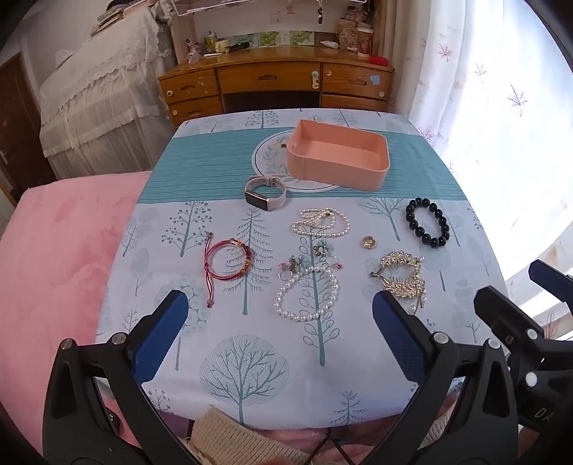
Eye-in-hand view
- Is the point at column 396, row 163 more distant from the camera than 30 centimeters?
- Yes
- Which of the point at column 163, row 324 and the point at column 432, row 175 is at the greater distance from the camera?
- The point at column 432, row 175 is the more distant one.
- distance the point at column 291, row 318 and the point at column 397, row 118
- My estimate is 61.0 centimeters.
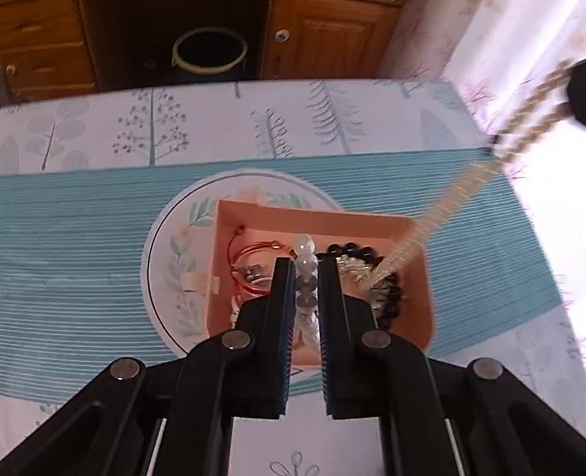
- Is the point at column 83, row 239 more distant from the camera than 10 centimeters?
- Yes
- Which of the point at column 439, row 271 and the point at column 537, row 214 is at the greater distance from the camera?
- The point at column 537, row 214 is the more distant one.
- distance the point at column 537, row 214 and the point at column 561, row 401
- My estimate is 30.5 centimeters.
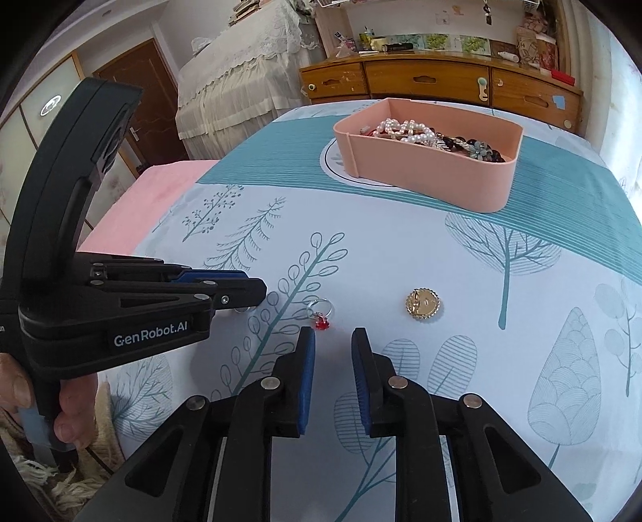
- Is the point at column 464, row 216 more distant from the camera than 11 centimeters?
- Yes
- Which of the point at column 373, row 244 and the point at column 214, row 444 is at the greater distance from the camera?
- The point at column 373, row 244 is the more distant one.
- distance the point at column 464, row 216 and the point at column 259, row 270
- My estimate is 16.7 centimeters.
